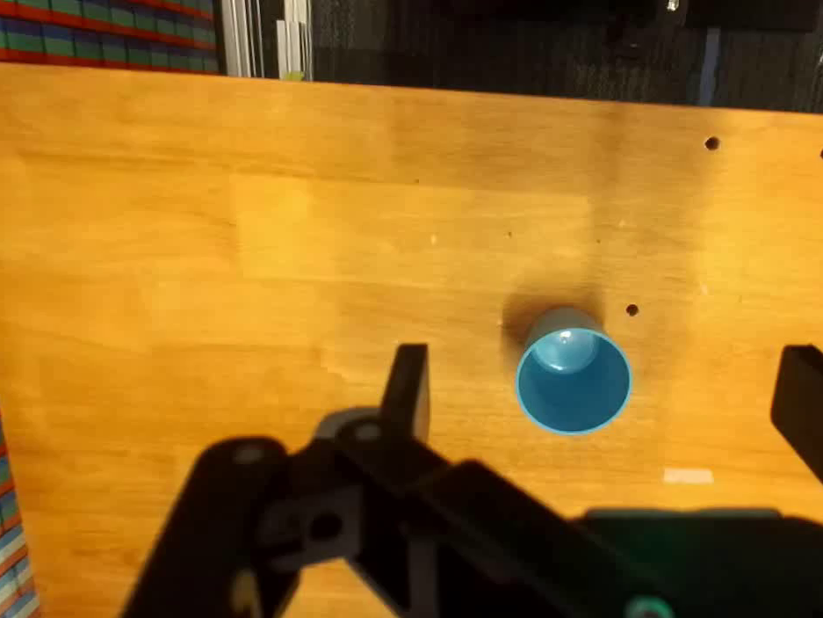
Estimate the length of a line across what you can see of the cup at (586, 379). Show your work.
True size ≈ 8.3 cm
Opposite edges: (516, 384), (631, 377)
Apparent size = √((631 - 516)² + (384 - 377)²) = 115 px
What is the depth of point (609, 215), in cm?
48.2
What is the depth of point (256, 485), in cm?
9.8
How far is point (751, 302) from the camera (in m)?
0.49
